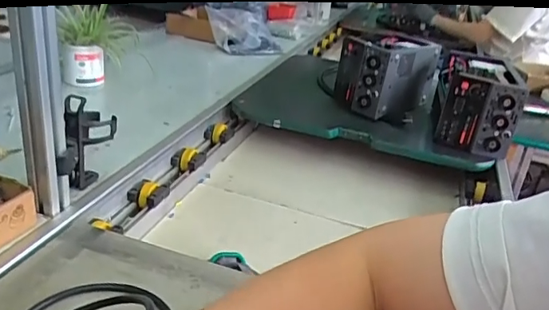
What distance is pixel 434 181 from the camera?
1061 mm

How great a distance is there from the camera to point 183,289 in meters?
0.62

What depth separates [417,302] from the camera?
0.989 feet

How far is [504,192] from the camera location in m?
0.99

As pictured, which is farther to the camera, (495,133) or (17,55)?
(495,133)

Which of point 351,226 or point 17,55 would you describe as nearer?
point 17,55

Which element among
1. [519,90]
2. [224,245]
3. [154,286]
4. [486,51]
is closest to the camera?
[154,286]

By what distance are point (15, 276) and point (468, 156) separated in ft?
2.86

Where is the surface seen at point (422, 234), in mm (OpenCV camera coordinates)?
(91, 49, 310)

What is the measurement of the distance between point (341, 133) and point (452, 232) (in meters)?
0.89

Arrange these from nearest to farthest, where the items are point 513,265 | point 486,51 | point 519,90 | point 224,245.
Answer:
point 513,265, point 224,245, point 519,90, point 486,51

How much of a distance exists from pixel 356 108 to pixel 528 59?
47.09 inches

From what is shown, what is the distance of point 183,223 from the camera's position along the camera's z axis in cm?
89.3

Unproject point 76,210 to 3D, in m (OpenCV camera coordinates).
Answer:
(-0.296, 0.083, 0.753)

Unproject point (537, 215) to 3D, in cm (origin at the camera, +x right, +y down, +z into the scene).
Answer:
(13.3, 3.1, 25.5)

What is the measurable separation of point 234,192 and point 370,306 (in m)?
0.70

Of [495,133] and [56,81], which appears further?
[495,133]

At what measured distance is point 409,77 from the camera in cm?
128.3

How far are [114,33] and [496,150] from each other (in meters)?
0.91

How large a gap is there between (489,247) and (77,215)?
0.64m

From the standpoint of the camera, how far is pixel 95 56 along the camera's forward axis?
112.8 cm

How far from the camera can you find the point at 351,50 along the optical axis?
1.29 m

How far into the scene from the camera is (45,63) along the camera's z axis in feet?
2.01
